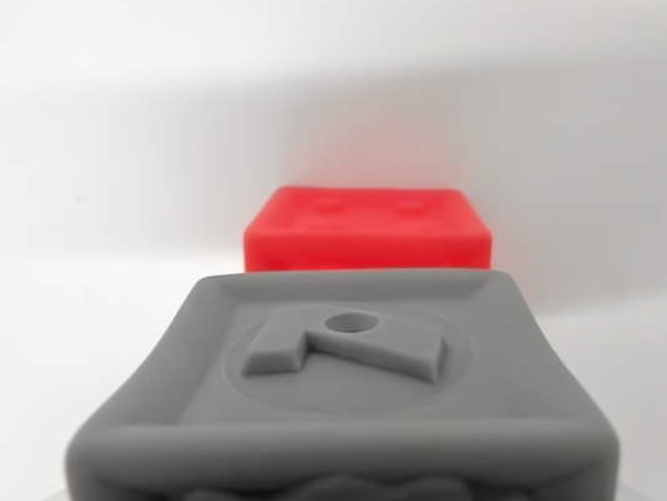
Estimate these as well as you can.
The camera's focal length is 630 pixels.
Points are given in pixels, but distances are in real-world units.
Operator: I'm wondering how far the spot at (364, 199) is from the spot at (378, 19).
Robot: Roughly 0.05m.
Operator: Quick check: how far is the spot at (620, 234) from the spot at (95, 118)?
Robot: Roughly 0.15m.
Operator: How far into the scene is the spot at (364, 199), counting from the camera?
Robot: Roughly 0.17m.
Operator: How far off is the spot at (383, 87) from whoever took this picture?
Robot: Roughly 0.18m.
